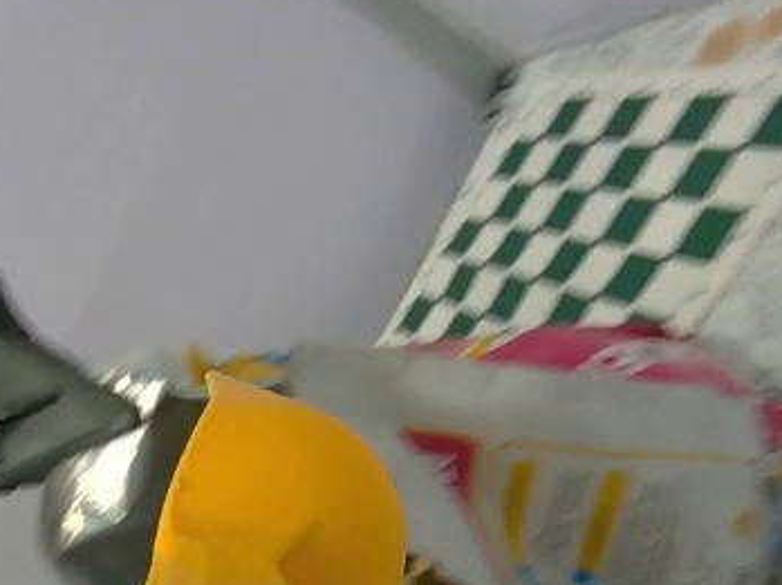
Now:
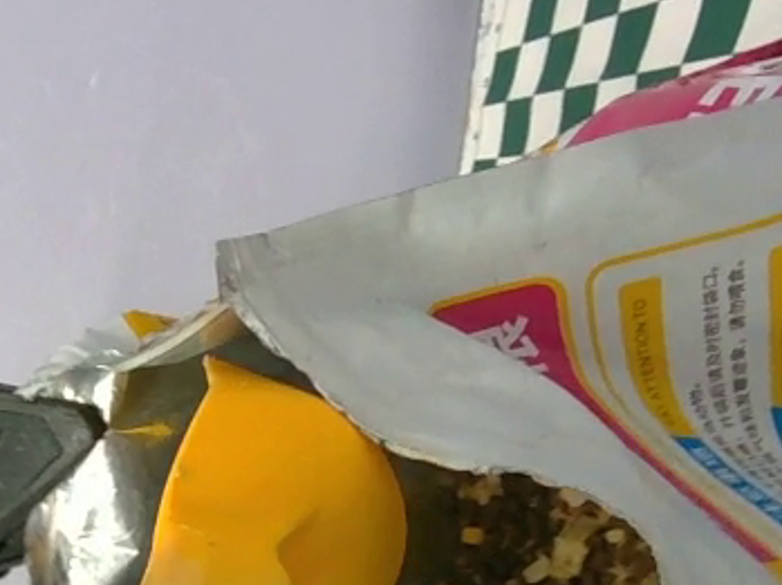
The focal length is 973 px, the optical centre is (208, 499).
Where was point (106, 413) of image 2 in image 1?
[143, 413]
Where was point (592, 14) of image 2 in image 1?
[546, 227]
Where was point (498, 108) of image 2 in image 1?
[452, 263]
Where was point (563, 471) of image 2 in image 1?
[450, 562]
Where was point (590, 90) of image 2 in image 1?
[523, 286]
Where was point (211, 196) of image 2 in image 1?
[199, 234]
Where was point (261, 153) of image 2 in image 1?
[251, 216]
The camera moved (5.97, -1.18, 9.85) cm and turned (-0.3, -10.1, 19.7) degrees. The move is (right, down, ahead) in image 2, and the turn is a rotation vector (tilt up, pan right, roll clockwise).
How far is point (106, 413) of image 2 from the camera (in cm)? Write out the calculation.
Same point in image 1: (143, 413)
Lens distortion: small
Corrected for the turn = (143, 413) rotated by (0.3, 10.1, -19.7) degrees = (285, 406)
Shift in x = 285 - 106 = 179 px
Pixels from centre = 285 - 208 = 77 px
Depth = (focal length * move right - pixels from centre * move ahead) / shift = (973 * 5.97 - 77 * 9.85) / 179 = (5808.81 - 758.45) / 179 = 5050.36 / 179 = 28.2 cm
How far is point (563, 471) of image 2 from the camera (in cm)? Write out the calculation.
Same point in image 1: (450, 562)
Lens distortion: small
Corrected for the turn = (450, 562) rotated by (0.3, 10.1, -19.7) degrees = (646, 440)
Shift in x = 646 - 563 = 83 px
Pixels from centre = 646 - 208 = 438 px
Depth = (focal length * move right - pixels from centre * move ahead) / shift = (973 * 5.97 - 438 * 9.85) / 83 = (5808.81 - 4314.3) / 83 = 1494.51 / 83 = 18.0 cm
